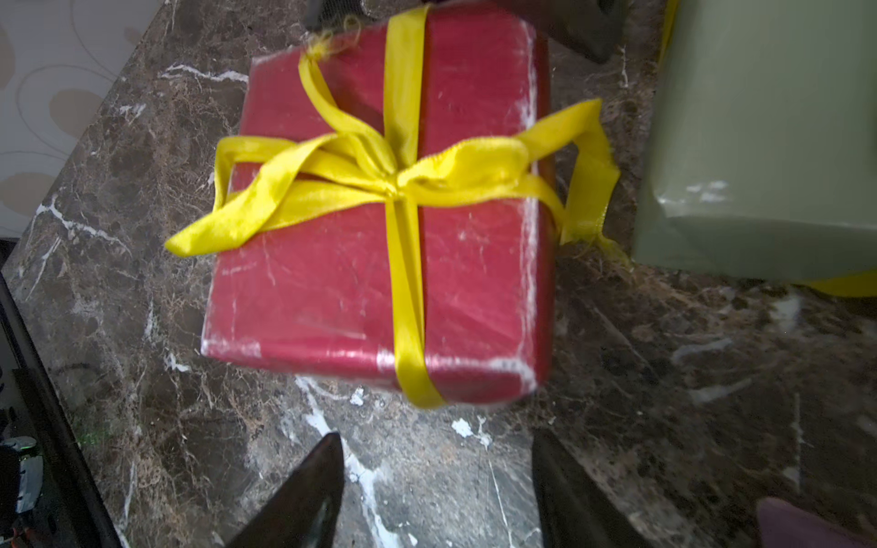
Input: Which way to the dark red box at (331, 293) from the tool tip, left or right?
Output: left
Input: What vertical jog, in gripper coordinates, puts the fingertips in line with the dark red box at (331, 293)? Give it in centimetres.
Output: 3.7 cm up
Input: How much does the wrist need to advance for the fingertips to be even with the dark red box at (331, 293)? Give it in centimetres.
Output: 2.4 cm
